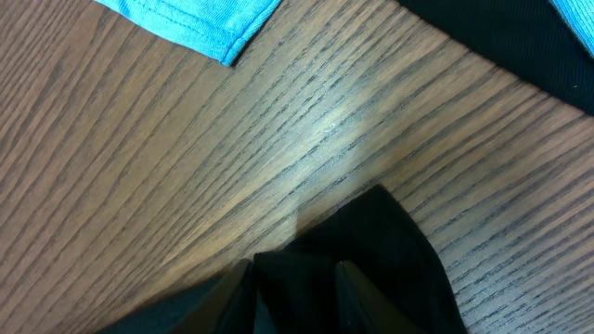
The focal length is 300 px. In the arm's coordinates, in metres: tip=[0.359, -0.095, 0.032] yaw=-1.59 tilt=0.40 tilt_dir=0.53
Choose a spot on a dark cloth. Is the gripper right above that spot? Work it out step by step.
Dark cloth: at (354, 279)
Spot straight below the gripper: (313, 236)
Error right in the image ≈ 0.019 m
Error up in the image ≈ 0.007 m, ignoring height (the point only appears below the landing spot because of the viewpoint)
Image right, in the arm's axes = (cos(yaw), sin(yaw)) = (cos(-1.59), sin(-1.59)) = (-0.019, -1.000)
Image up, in the arm's axes = (-sin(yaw), cos(yaw)) = (1.000, -0.019)
Move = error right · image right + error up · image up = 0.019 · (-0.019, -1.000) + 0.007 · (1.000, -0.019) = (0.007, -0.019) m
Goal = tip + move = (0.359, -0.095) + (0.007, -0.019) = (0.366, -0.114) m
Distance to move = √(0.007² + (-0.019)²) = 0.02025 m
Lined up (within 0.02 m)? 0.02025 ≥ 0.02, so no
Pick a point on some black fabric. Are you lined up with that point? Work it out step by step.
Black fabric: at (514, 31)
Spot straight below the gripper: (313, 236)
Error right in the image ≈ 0.070 m
Error up in the image ≈ 0.081 m
Image right, in the arm's axes = (cos(yaw), sin(yaw)) = (cos(-1.59), sin(-1.59)) = (-0.019, -1.000)
Image up, in the arm's axes = (-sin(yaw), cos(yaw)) = (1.000, -0.019)
Move = error right · image right + error up · image up = 0.070 · (-0.019, -1.000) + 0.081 · (1.000, -0.019) = (0.080, -0.072) m
Goal = tip + move = (0.359, -0.095) + (0.080, -0.072) = (0.439, -0.167) m
Distance to move = √(0.080² + (-0.072)²) = 0.108 m
Lined up (within 0.02 m)? 0.108 ≥ 0.02, so no
